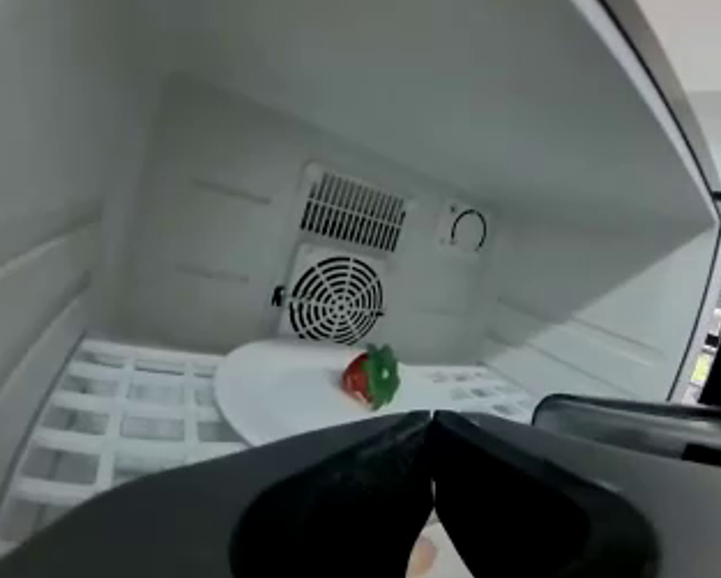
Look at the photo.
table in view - NO.
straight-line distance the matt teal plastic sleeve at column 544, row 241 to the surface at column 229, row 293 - Matt teal plastic sleeve not visible.
